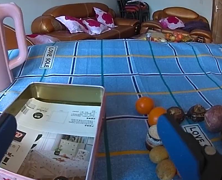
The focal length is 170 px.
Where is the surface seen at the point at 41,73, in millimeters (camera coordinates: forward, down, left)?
(421, -40, 185)

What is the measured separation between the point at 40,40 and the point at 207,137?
1.47m

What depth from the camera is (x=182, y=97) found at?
0.36 metres

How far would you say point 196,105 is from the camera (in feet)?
0.96

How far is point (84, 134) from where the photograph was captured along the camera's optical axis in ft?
0.86

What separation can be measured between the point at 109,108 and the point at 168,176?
0.18 m

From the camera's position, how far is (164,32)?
2.90 meters

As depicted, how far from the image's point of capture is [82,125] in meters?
0.28

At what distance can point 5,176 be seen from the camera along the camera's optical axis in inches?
5.63

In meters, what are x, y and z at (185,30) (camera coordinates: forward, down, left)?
(3.059, -1.152, -1.563)

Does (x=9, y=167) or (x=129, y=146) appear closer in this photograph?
(x=9, y=167)

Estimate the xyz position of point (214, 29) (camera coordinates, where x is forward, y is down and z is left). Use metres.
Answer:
(3.464, -1.380, -2.665)

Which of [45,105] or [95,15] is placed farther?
[95,15]

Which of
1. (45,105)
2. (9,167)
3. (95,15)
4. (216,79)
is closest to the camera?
(9,167)

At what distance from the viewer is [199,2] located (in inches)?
131.22

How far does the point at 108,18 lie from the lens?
3060 millimetres

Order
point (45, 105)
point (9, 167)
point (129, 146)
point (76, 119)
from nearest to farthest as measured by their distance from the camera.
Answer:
point (9, 167), point (129, 146), point (76, 119), point (45, 105)

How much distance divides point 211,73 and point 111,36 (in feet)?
7.62

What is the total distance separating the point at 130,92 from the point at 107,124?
0.11 meters

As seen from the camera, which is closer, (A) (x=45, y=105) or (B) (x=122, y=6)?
(A) (x=45, y=105)

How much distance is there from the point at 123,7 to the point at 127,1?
20.3cm

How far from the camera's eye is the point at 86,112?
306 millimetres

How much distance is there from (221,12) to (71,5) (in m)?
3.56
